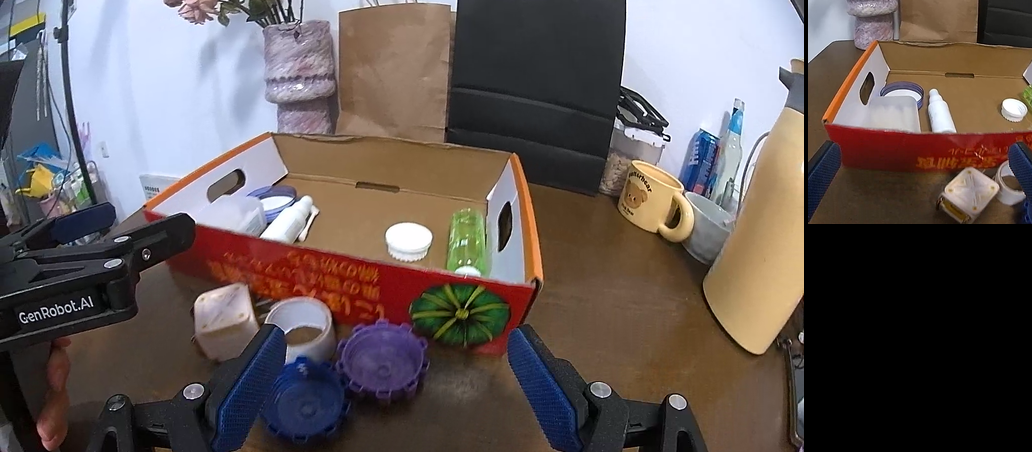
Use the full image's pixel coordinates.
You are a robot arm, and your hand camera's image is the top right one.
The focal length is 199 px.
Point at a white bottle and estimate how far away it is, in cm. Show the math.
Location: (940, 112)
Edges: (928, 115), (949, 109)
Size in the image = sqrt((949 - 928)**2 + (115 - 109)**2) = 22 px
True size ~ 2.8 cm
Depth = focal length * true size / size in the image = 199 * 2.8 / 22 = 25.3 cm
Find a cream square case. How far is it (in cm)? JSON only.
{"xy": [969, 197], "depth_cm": 14.5}
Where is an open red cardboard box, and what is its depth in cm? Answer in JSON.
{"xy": [893, 150], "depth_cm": 17.5}
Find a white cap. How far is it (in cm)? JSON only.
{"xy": [1014, 109], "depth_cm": 27.2}
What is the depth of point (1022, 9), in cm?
41.7
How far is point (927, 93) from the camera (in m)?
0.333
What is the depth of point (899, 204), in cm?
16.7
